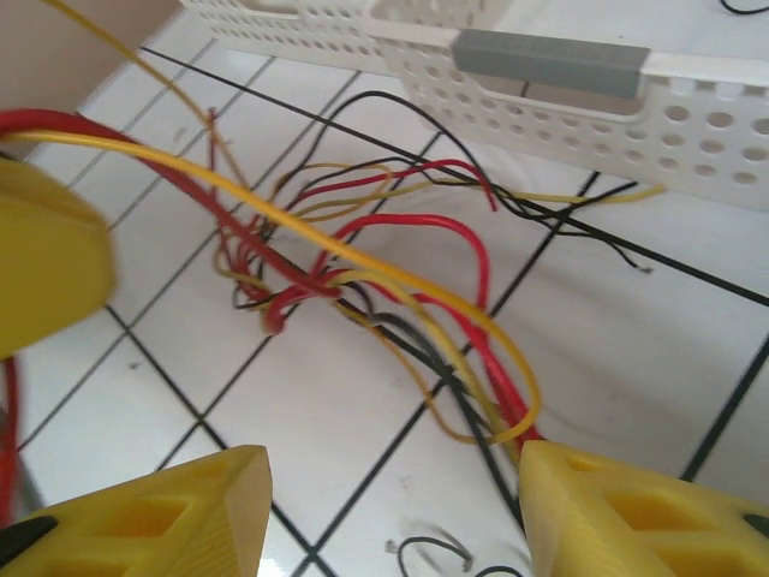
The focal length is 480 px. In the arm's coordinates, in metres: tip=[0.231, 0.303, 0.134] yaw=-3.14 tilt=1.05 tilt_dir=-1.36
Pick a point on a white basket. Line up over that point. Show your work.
White basket: pixel (692, 137)
Going straight down, the gripper lands at: (497, 527)
Offset right in the image ≈ 0.104 m
Offset up in the image ≈ 0.132 m
Image right, in the arm's axes = (cos(yaw), sin(yaw)) = (cos(-3.14), sin(-3.14)) = (-1.000, -0.002)
Image up, in the arm's axes = (-sin(yaw), cos(yaw)) = (0.002, -1.000)
Move = offset right * image right + offset up * image up = 0.104 * (-1.000, -0.002) + 0.132 * (0.002, -1.000) = (-0.104, -0.132) m
Target = tip + move = (0.231, 0.303) + (-0.104, -0.132) = (0.127, 0.171) m
Length of the move = sqrt((-0.104)^2 + (-0.132)^2) = 0.168 m
Lined up before moving (within 0.02 m)? 0.168 >= 0.02, so no
